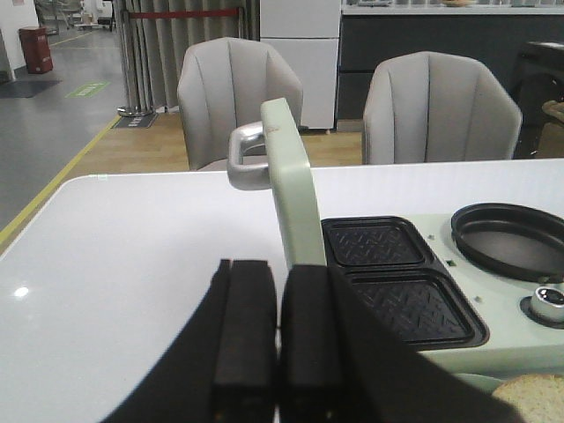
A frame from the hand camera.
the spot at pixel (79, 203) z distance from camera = 0.789 metres
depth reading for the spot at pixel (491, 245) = 0.558 metres
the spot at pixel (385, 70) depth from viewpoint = 1.355 metres
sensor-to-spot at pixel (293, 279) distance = 0.106 metres
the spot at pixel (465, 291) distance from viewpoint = 0.471 metres
